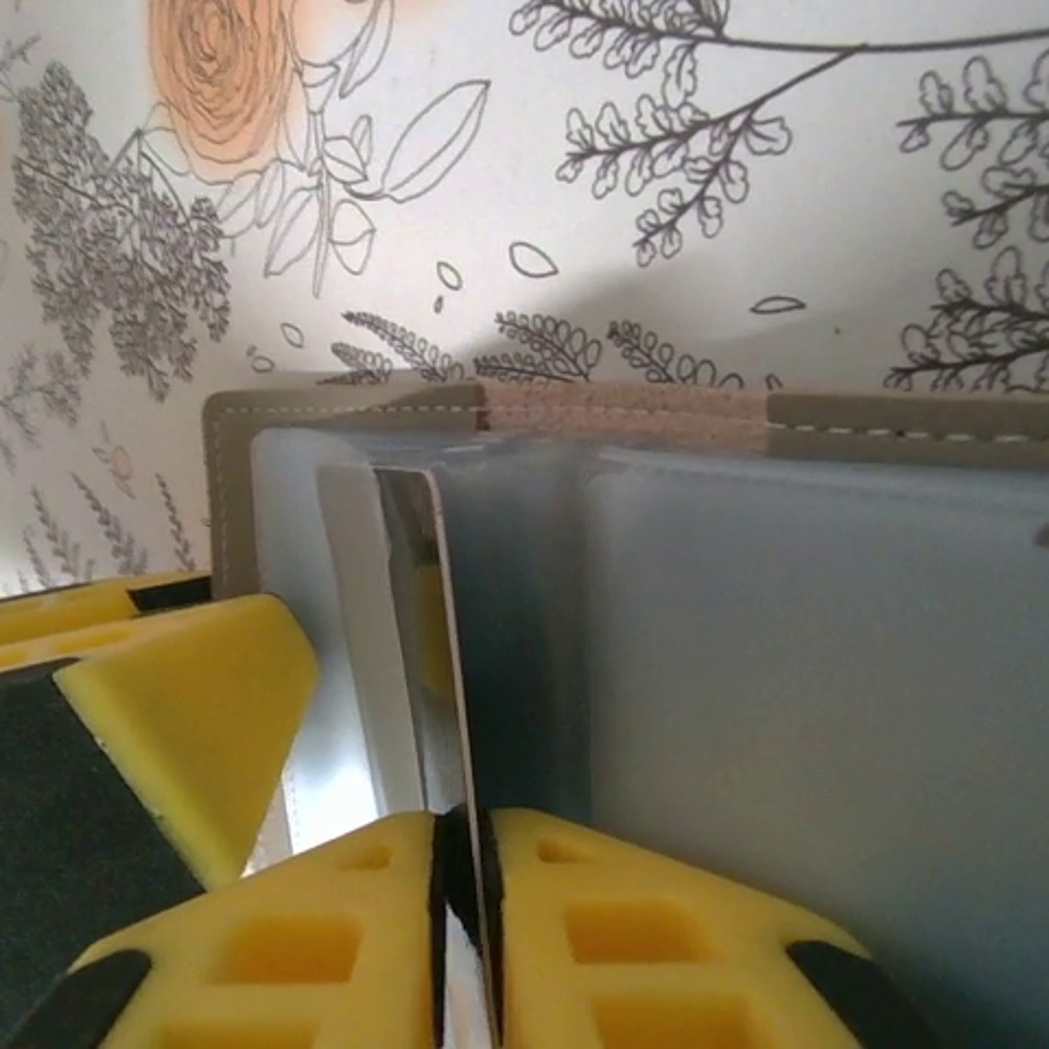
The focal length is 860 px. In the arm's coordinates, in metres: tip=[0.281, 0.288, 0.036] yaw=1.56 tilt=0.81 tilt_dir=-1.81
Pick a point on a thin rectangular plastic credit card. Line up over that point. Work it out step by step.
Thin rectangular plastic credit card: pixel (431, 634)
Going straight down, the gripper lands at: (573, 778)
Gap right in the image ≈ -0.022 m
Gap up in the image ≈ 0.015 m
Image right, in the arm's axes = (cos(yaw), sin(yaw)) = (cos(1.56), sin(1.56)) = (0.011, 1.000)
Image up, in the arm's axes = (-sin(yaw), cos(yaw)) = (-1.000, 0.011)
Move = gap right × image right + gap up × image up = -0.022 × (0.011, 1.000) + 0.015 × (-1.000, 0.011) = (-0.015, -0.022) m
Target = tip + move = (0.281, 0.288) + (-0.015, -0.022) = (0.266, 0.266) m
Distance to move = √((-0.015)² + (-0.022)²) = 0.027 m
Lined up before the move (within 0.02 m)? 0.027 ≥ 0.02, so no
